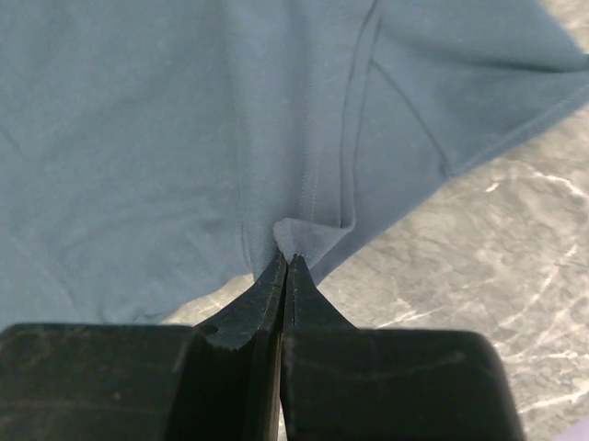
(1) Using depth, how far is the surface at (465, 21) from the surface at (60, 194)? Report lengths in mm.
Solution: Approximately 264 millimeters
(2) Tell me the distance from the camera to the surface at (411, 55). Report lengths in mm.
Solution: Approximately 210 millimeters
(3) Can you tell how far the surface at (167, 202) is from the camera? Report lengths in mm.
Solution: Approximately 236 millimeters
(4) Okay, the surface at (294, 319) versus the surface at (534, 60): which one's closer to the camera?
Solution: The surface at (294, 319)
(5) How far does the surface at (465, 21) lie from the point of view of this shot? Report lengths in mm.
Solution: Approximately 200 millimeters
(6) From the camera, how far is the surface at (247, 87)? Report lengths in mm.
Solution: Approximately 208 millimeters
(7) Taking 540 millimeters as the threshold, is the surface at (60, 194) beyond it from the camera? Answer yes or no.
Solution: No
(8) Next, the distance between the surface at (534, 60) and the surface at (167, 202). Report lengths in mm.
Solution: Approximately 238 millimeters
